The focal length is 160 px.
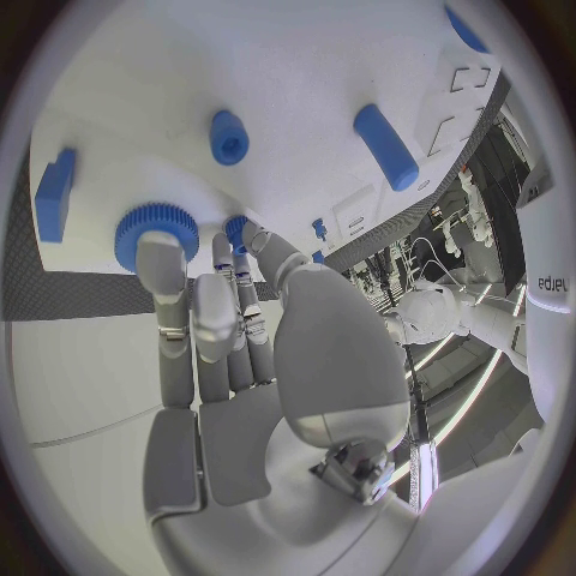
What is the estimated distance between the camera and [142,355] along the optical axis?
0.700 m

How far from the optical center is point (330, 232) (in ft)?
0.748

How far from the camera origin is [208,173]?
7.2cm

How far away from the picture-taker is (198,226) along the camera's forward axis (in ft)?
0.367

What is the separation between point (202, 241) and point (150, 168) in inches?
2.94

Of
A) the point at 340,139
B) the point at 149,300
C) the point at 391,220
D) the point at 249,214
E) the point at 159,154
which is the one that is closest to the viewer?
the point at 159,154

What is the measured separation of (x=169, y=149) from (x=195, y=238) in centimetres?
6.0

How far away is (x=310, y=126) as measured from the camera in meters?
0.066

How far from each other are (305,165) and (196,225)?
0.276 ft

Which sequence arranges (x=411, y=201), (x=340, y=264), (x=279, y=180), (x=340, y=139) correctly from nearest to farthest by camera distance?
(x=340, y=139) < (x=279, y=180) < (x=411, y=201) < (x=340, y=264)

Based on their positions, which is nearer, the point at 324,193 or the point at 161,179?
the point at 161,179

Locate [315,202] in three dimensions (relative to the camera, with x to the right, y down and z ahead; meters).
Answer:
(0.032, -0.066, 0.145)

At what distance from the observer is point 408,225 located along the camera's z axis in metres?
0.411

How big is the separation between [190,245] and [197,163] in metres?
0.056

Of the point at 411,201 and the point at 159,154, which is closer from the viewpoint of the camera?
the point at 159,154

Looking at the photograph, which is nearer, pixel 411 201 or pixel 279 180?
pixel 279 180

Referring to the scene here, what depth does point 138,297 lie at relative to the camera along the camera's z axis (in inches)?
6.20

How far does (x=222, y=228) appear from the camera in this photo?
127 millimetres

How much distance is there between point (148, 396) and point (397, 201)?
3.987ft

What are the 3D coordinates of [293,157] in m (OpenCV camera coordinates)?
(0.007, -0.061, 0.084)

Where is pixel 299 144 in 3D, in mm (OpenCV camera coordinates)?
(10, -63, 75)

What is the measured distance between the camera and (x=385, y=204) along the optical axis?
20.0 centimetres

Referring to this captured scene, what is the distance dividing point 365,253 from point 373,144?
20.32 inches
